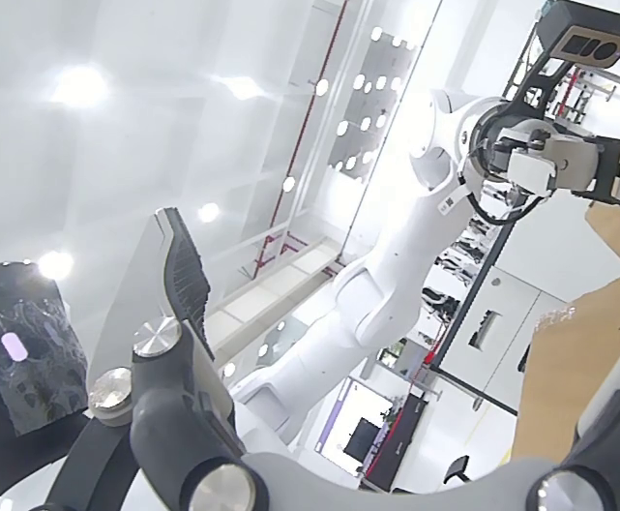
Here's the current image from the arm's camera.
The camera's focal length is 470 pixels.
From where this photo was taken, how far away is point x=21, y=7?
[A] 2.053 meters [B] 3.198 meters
B

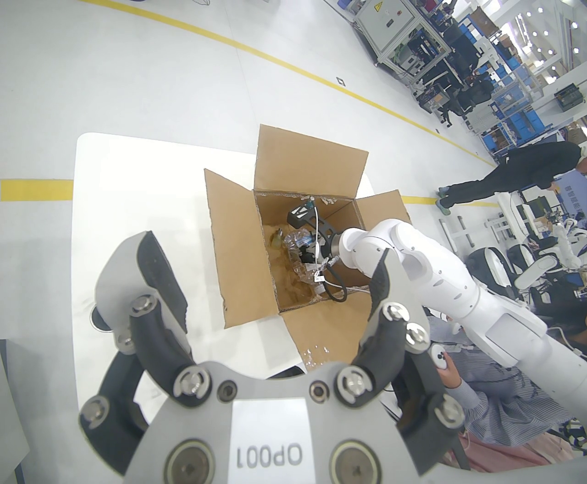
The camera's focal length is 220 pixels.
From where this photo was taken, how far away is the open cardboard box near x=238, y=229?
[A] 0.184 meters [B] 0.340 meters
B

